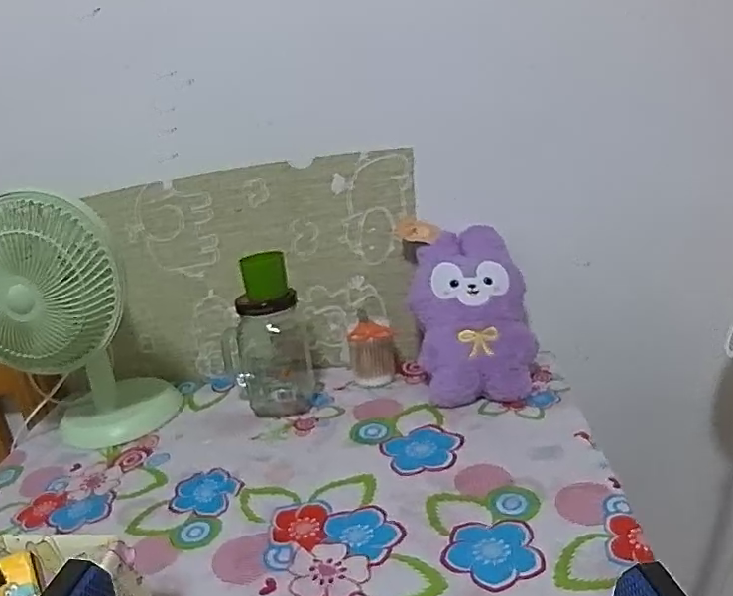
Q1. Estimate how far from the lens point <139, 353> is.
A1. approx. 843 mm

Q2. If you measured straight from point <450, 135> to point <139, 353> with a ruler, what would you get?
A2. approx. 525 mm

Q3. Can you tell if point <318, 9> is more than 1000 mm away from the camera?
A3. no

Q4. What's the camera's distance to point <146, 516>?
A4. approx. 531 mm

